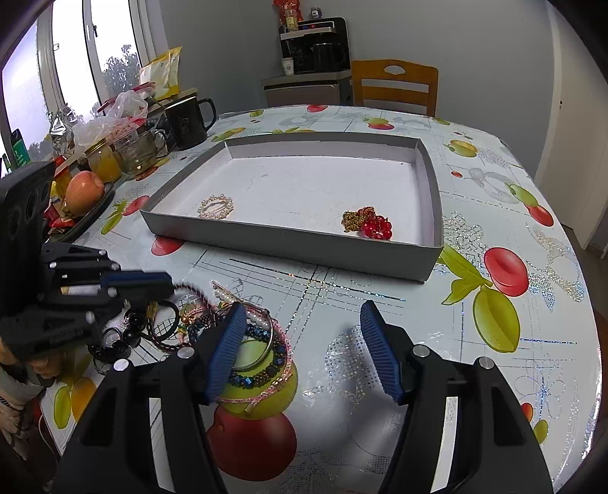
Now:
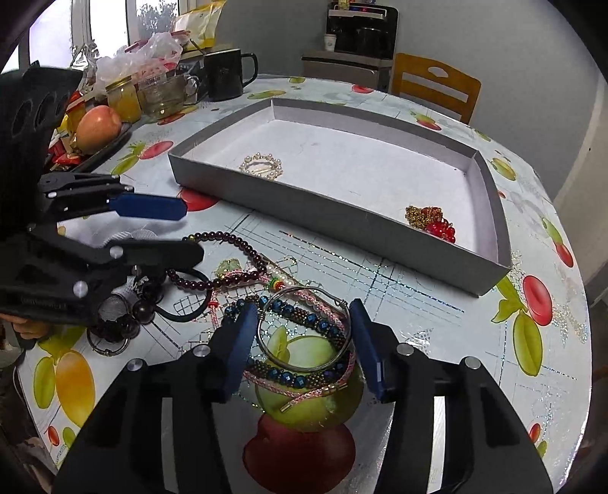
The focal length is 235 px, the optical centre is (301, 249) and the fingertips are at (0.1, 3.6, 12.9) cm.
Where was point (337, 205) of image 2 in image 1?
[273, 230]
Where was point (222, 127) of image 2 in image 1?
[183, 177]
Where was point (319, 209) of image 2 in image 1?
[261, 236]
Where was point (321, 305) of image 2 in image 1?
[259, 314]
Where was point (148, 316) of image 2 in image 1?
[135, 340]
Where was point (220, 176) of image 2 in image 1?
[182, 223]
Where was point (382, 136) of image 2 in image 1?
[327, 151]
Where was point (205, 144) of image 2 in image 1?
[170, 196]
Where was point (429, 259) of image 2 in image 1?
[359, 258]
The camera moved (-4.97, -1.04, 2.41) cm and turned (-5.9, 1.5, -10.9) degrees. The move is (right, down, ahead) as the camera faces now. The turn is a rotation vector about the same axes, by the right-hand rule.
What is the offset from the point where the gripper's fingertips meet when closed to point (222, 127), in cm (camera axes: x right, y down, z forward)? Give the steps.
In image 1: (183, 177)
Lens distortion: too large to triangulate
Depth by eye ≈ 24.0 cm
Right of the camera ≈ -9.4 cm
Down from the camera ≈ -14.5 cm
Offset = (right, down, depth) - fingertips = (-9.4, -14.5, 24.0) - (0.1, 3.6, 12.9) = (-9.5, -18.1, 11.1) cm
Between the fingers? no
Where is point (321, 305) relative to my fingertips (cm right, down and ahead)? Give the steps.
In image 1: (259, 314)
Lens distortion: small
Corrected for the turn = (259, 314) rotated by (5.9, -1.5, 10.9) degrees = (244, 280)
Parallax in x = 244 - 321 = -77 px
Pixels from centre = 244 - 301 = -57 px
Depth = (focal length × move right - pixels from centre × move ahead) / parallax = (235 × (-4.97) - (-57) × 2.41) / (-77) = (-1167.95 - (-137.37)) / (-77) = -1030.58 / (-77) = 13.4 cm
Right of the camera = (x - centre x) × depth / focal length = (321 - 301) × 13.4 / 235 = 1.1 cm
Down from the camera = (y - centre y) × depth / focal length = (305 - 249) × 13.4 / 235 = 3.2 cm
Offset = (right, down, depth) - fingertips = (1.1, 3.2, 13.4) - (0.1, 3.6, 12.9) = (1.0, -0.4, 0.5) cm
Between the fingers? maybe
